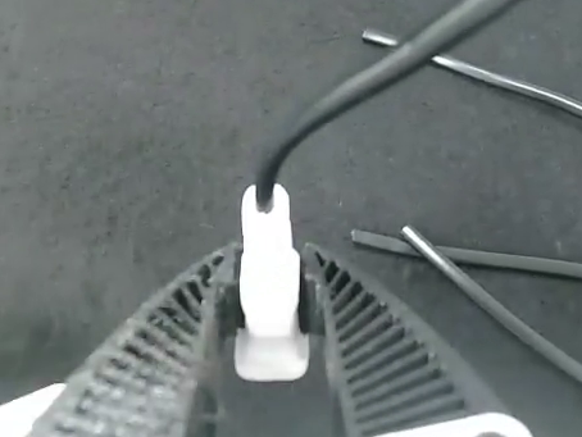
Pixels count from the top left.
### In three-dimensional space, how far apart are the white plug at x=269, y=278 and the point at x=277, y=19 (m)? Reply in plain English.
I get 0.151 m.

### The point at x=216, y=340 and the point at x=27, y=160: distance (m)? Reply in plain English.
~0.167 m

### As seen in the photo, which lies farther from the camera: the white plug at x=269, y=278 or the point at x=27, y=160? Reply in plain English.
The point at x=27, y=160 lies farther out.

### Determine the distance from the point at x=168, y=373 to the point at x=223, y=136. [m] Reply in plain English.
That's roughly 0.143 m.

### Do you think the point at x=292, y=323 or the point at x=223, y=136 is closer to the camera? Reply in plain English.
The point at x=292, y=323, I think.

### Which of the point at x=168, y=373 and the point at x=277, y=19 is at the greater distance from the camera? Reply in plain English.
The point at x=277, y=19 is more distant.

